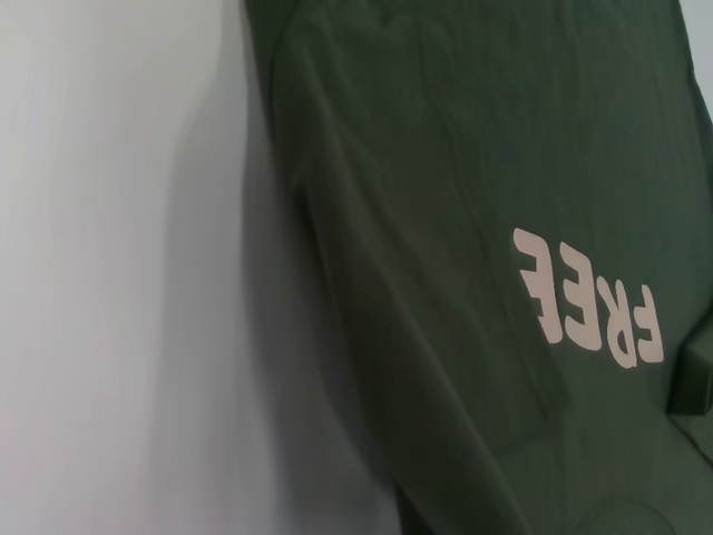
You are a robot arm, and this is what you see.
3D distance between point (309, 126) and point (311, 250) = 1.7 inches
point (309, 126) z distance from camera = 9.0 inches
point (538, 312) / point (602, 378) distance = 2.3 inches
